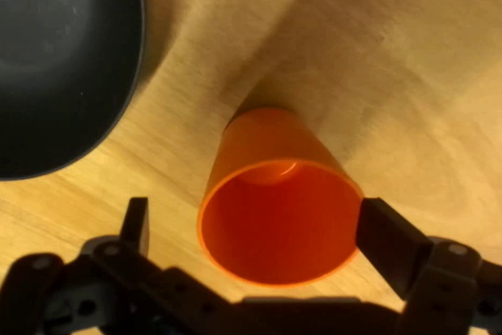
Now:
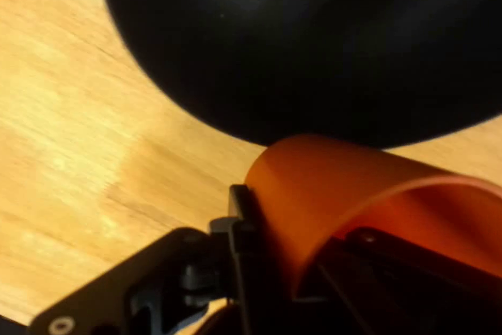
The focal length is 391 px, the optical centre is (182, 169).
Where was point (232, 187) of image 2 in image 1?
on the gripper
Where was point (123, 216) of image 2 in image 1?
out of view
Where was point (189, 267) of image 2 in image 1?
on the gripper
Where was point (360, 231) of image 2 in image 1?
on the gripper
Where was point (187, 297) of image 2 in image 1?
on the gripper
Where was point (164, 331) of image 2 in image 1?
on the gripper
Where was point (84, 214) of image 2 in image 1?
out of view
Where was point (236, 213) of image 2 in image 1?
on the gripper
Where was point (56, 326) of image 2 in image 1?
on the gripper
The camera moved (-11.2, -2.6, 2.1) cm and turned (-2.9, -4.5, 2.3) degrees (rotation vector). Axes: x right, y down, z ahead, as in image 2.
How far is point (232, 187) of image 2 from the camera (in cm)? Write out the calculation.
Match in image 1: it moves with the camera, so can't triangulate
Depth by eye ≈ 16.4 cm
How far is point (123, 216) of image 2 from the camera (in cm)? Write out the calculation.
Match in image 1: out of view, so can't triangulate
Depth by eye ≈ 29.5 cm
